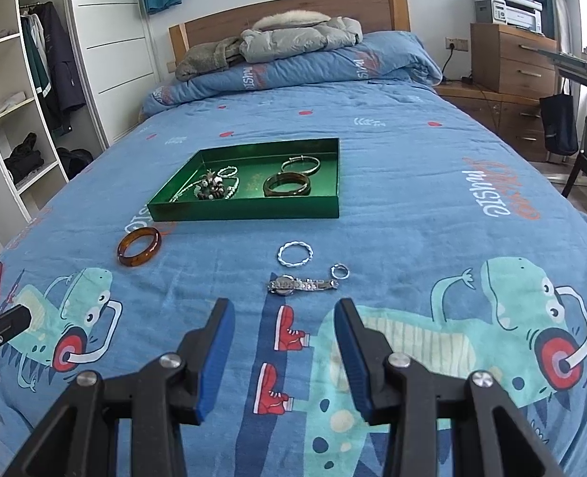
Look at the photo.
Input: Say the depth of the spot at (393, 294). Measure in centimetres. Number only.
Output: 27.7
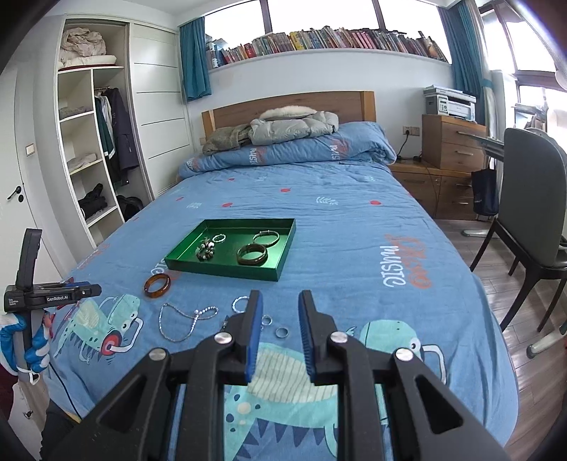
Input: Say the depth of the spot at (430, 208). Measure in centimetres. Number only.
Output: 142.9
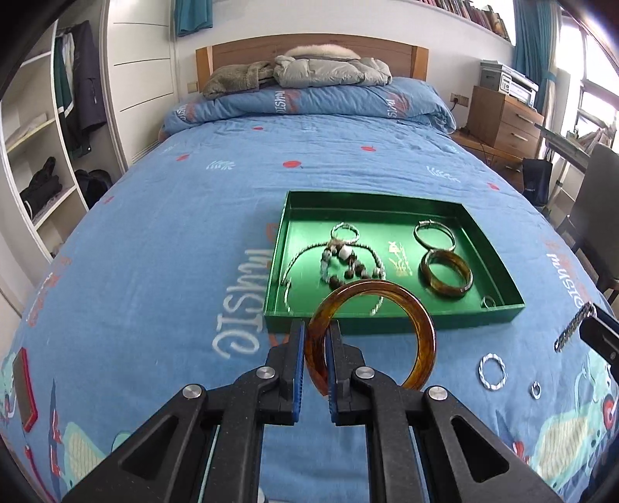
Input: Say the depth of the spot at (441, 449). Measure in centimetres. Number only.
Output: 4.3
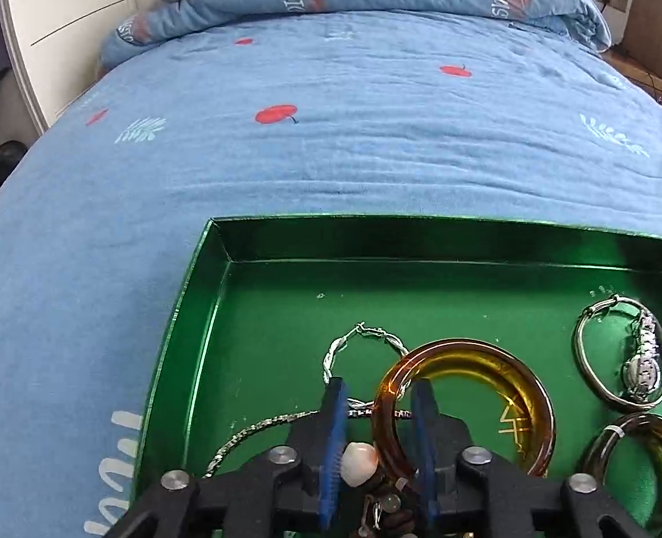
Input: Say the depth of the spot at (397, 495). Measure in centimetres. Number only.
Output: 11.0
